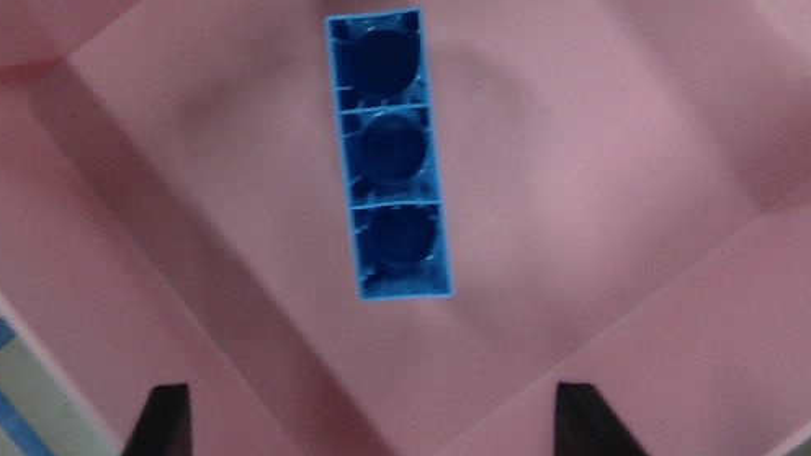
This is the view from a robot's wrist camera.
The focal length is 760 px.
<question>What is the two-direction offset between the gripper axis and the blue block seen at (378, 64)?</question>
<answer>right by 7 mm, up by 69 mm</answer>
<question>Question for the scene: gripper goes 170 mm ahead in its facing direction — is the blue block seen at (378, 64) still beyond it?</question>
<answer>no</answer>
